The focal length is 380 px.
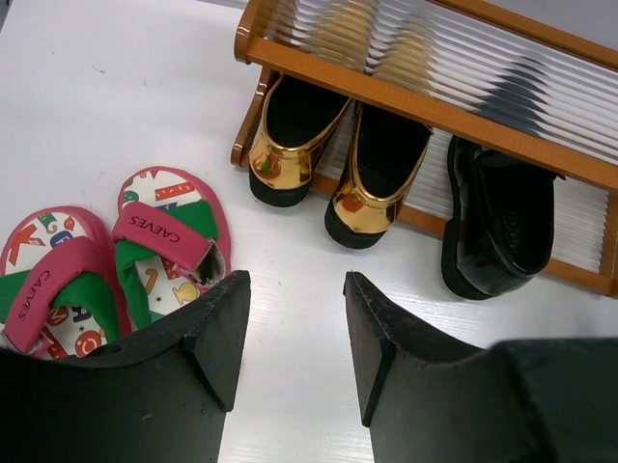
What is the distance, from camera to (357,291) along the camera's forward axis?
11.6cm

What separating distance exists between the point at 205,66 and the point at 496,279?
1.391 ft

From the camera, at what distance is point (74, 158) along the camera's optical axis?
1.427ft

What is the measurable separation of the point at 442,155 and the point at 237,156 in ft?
0.841

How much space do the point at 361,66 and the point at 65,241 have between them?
34.2 centimetres

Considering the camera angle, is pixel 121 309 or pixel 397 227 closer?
pixel 121 309

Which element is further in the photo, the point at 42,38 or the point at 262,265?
the point at 42,38

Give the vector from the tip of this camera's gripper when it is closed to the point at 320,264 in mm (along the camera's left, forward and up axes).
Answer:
(-15, 289, -16)

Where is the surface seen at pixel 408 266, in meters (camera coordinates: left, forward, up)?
(-0.116, 0.449, -0.035)

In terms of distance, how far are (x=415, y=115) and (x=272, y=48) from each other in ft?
0.435

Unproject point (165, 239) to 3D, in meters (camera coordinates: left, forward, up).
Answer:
(0.132, 0.340, -0.002)

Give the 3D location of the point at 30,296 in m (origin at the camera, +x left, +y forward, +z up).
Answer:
(0.243, 0.323, -0.052)

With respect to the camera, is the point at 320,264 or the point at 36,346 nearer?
the point at 36,346

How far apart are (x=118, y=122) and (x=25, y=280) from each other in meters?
0.207

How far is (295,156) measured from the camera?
342 millimetres

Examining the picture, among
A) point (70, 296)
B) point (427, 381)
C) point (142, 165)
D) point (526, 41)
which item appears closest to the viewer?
point (427, 381)

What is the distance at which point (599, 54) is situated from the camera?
35.4 cm

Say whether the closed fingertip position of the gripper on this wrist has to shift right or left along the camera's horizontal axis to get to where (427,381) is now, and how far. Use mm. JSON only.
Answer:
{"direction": "right", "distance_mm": 20}

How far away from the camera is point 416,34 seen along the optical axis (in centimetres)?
39.9

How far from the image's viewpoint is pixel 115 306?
1.180ft

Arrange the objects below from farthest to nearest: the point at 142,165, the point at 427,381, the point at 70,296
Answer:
the point at 142,165
the point at 70,296
the point at 427,381

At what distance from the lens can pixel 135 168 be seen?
17.32 inches

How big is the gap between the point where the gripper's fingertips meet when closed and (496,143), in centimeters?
25.5

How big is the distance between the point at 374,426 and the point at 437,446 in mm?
36

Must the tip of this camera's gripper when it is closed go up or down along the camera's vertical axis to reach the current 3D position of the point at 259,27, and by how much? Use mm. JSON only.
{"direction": "up", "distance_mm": 192}

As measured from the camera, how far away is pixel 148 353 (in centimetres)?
7.0

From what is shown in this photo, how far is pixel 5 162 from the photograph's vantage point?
1.396ft
